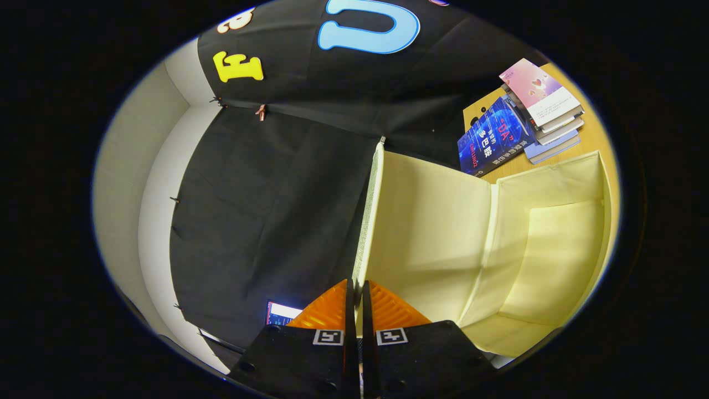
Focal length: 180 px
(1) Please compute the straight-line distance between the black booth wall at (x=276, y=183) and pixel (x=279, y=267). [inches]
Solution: 18.7
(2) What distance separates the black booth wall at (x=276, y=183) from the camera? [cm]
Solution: 83.6
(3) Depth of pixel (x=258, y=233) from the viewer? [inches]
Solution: 30.5
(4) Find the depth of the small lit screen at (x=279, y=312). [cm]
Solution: 61.3
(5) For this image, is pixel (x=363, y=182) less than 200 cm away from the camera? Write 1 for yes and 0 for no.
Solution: 1
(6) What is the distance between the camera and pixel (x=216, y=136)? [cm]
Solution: 84.3
